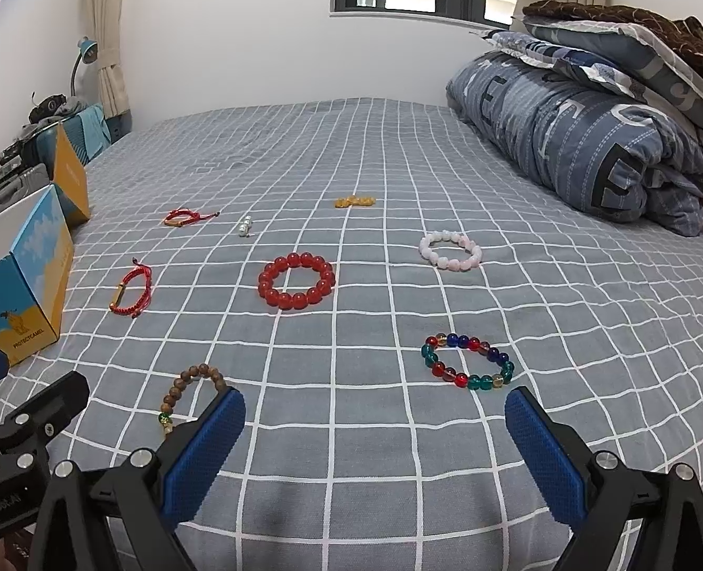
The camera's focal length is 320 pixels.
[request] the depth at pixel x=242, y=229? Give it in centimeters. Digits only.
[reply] 38.4
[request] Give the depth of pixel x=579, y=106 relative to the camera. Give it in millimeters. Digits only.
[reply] 412
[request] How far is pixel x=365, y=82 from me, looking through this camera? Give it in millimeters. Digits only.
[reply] 1068
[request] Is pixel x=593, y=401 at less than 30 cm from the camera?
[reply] yes
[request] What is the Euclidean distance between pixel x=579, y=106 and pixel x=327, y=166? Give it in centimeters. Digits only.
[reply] 52.6
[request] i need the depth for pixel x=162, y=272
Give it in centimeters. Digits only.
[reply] 32.2
